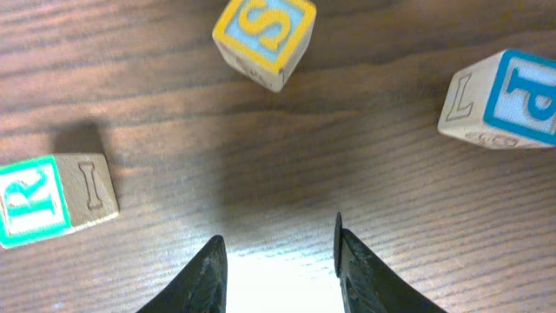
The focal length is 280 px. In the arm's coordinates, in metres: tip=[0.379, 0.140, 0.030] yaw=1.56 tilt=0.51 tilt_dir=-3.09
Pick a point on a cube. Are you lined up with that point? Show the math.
Cube: pixel (56, 189)
Spot straight below the gripper: (277, 235)
Offset right in the picture ≈ -0.083 m
Offset up in the picture ≈ 0.022 m
Picture right, in the arm's axes = (cos(yaw), sin(yaw)) = (cos(1.56), sin(1.56)) = (0.011, 1.000)
Picture up, in the arm's axes = (-sin(yaw), cos(yaw)) = (-1.000, 0.011)
Move = offset right * picture right + offset up * picture up = -0.083 * (0.011, 1.000) + 0.022 * (-1.000, 0.011) = (-0.023, -0.083) m
Goal = tip + move = (0.379, 0.140) + (-0.023, -0.083) = (0.356, 0.057) m
Distance to move = sqrt((-0.023)^2 + (-0.083)^2) = 0.086 m
Lined up (within 0.02 m)? 0.086 >= 0.02, so no
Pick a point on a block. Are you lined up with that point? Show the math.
Block: pixel (263, 29)
Spot straight below the gripper: (277, 235)
Offset right in the picture ≈ -0.006 m
Offset up in the picture ≈ 0.082 m
Picture right, in the arm's axes = (cos(yaw), sin(yaw)) = (cos(1.56), sin(1.56)) = (0.011, 1.000)
Picture up, in the arm's axes = (-sin(yaw), cos(yaw)) = (-1.000, 0.011)
Move = offset right * picture right + offset up * picture up = -0.006 * (0.011, 1.000) + 0.082 * (-1.000, 0.011) = (-0.082, -0.005) m
Goal = tip + move = (0.379, 0.140) + (-0.082, -0.005) = (0.297, 0.135) m
Distance to move = sqrt((-0.082)^2 + (-0.005)^2) = 0.082 m
Lined up (within 0.02 m)? 0.082 >= 0.02, so no
